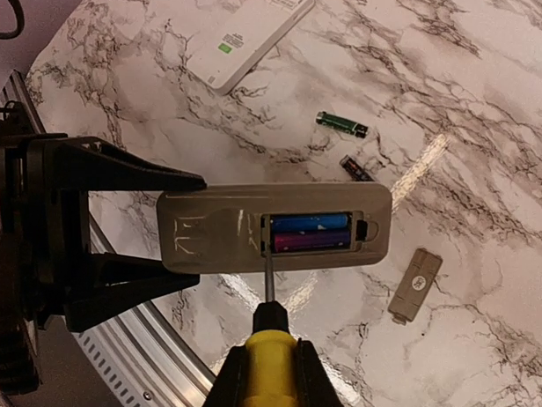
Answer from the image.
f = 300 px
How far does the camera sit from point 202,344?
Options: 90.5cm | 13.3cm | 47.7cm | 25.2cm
25.2cm
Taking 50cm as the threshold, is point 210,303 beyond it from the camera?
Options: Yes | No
No
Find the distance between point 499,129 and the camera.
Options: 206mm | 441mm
206mm
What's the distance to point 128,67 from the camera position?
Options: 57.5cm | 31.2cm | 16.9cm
31.2cm
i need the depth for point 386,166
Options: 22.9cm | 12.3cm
22.9cm
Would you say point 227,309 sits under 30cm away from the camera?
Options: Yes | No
Yes
